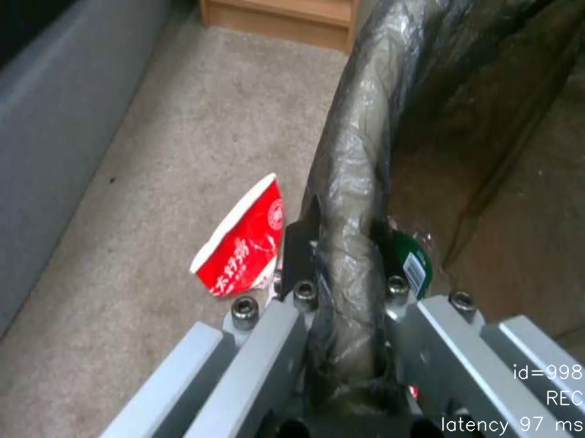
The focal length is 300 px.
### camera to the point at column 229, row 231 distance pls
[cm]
42.8cm, roughly.

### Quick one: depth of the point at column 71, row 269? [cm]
About 46.1cm from the camera.

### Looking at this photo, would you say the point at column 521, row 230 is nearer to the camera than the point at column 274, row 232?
yes

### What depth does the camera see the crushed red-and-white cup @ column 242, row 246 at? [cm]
45.3cm, roughly.

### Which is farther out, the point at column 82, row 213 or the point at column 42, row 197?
The point at column 82, row 213 is more distant.

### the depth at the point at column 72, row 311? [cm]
Roughly 43.1cm from the viewpoint.

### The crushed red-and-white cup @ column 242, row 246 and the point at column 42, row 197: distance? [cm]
Estimated: 29.2cm.

